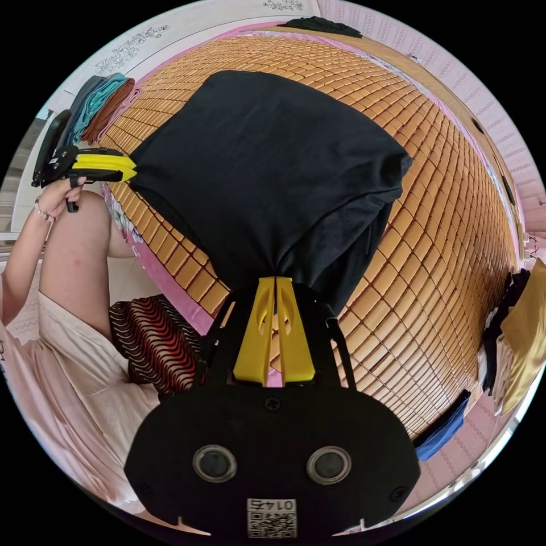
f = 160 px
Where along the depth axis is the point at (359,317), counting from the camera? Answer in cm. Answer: The point at (359,317) sits 17.9cm from the camera.
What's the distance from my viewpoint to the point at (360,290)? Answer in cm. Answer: The range from the camera to the point at (360,290) is 17.7cm.
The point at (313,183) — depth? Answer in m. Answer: The estimated depth of the point at (313,183) from the camera is 0.156m.
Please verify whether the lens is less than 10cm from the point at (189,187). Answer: No.
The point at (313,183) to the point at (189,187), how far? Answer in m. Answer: Measured in 3D, the distance from the point at (313,183) to the point at (189,187) is 0.153m.
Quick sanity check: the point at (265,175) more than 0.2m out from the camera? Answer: No.
